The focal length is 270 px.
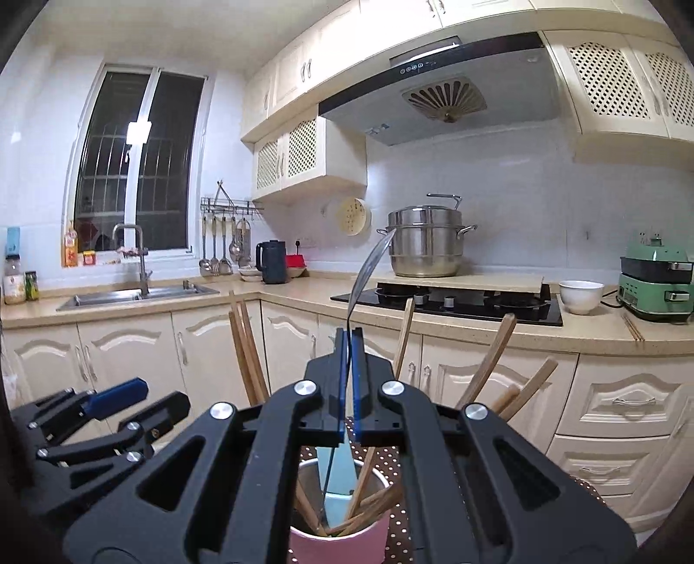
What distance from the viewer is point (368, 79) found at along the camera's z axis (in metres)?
0.790

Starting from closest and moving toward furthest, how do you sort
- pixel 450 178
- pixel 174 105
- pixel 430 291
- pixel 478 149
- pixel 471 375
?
pixel 471 375
pixel 430 291
pixel 478 149
pixel 450 178
pixel 174 105

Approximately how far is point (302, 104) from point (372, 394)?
60.02 inches

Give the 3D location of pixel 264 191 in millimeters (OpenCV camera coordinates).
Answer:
(-543, -498, 1639)

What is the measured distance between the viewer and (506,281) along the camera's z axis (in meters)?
0.716

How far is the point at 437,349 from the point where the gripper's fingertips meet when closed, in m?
0.568

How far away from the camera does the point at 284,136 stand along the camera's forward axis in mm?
1470

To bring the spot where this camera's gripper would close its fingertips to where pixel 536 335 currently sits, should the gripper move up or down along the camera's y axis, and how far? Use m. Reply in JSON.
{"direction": "down", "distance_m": 0.106}

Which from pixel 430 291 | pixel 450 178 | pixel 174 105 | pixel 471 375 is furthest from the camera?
pixel 174 105

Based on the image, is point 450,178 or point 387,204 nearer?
point 450,178

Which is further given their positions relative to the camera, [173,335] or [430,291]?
[173,335]

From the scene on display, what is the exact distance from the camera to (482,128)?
98.8 centimetres

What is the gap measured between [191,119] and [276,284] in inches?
52.69

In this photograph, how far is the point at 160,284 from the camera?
1305 mm

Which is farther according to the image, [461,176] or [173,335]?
[461,176]

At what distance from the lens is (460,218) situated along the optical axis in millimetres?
888

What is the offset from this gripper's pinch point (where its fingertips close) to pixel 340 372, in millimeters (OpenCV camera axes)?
(-4, 0, -40)

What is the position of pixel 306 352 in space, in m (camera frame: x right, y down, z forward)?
(-0.162, 0.328, 0.995)

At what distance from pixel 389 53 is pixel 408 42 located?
0.342 feet

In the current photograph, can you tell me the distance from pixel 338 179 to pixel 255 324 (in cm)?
82.9

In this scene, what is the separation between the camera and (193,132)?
146.7 cm

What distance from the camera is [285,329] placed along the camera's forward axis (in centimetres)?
107.7

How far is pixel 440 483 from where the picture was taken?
41mm

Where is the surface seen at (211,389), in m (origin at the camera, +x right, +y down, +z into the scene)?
(-0.611, 0.545, 1.005)

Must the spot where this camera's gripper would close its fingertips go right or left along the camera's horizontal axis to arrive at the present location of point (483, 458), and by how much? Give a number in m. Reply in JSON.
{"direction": "right", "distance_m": 0.031}

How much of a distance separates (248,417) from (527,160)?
1.233 m

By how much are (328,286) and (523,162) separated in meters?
1.082
